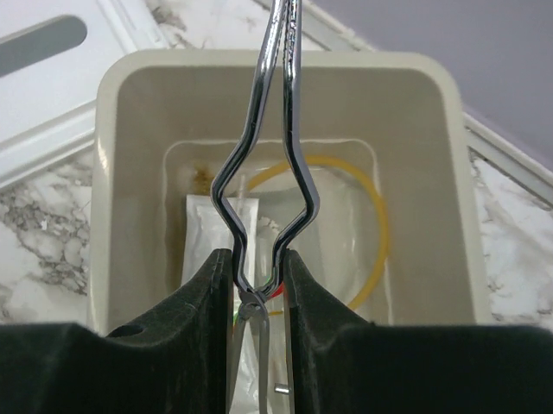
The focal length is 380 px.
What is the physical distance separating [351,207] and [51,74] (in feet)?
1.00

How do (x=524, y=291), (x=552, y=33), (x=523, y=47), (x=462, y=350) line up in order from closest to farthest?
(x=462, y=350) → (x=552, y=33) → (x=523, y=47) → (x=524, y=291)

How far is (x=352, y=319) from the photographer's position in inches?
2.90

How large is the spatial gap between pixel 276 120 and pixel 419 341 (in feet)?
0.88

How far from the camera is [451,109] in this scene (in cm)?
22.6

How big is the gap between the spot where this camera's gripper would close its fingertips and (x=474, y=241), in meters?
0.14

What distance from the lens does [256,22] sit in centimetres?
38.9

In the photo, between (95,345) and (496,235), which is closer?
(95,345)

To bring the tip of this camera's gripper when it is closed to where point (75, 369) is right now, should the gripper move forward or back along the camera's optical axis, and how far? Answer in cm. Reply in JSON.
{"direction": "back", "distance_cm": 11.8}

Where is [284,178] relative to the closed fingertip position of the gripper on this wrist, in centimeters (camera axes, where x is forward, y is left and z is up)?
(20.4, -1.4, 4.6)

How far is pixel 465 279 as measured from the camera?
0.21m

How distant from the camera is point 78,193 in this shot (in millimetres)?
337

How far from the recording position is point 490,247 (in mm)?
367

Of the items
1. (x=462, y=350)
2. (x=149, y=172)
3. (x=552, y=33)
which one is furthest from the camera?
(x=552, y=33)

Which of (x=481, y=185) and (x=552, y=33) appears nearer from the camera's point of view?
(x=552, y=33)

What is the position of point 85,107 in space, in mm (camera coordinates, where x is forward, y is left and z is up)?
(339, 175, 91)

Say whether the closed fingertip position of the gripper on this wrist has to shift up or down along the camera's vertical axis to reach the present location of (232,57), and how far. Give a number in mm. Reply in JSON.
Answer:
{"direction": "up", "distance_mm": 107}

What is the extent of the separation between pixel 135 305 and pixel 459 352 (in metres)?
0.23

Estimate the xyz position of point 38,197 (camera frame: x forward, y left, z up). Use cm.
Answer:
(33.3, 21.4, 0.9)

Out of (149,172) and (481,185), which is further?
(481,185)

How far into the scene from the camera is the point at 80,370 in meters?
0.03

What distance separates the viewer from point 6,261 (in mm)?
320

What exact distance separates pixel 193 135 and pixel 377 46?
0.755 ft

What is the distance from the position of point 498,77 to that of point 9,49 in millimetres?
453

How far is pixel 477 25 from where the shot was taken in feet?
1.03

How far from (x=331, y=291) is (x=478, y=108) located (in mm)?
244

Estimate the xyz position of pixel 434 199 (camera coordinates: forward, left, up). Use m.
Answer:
(0.242, -0.102, 0.005)
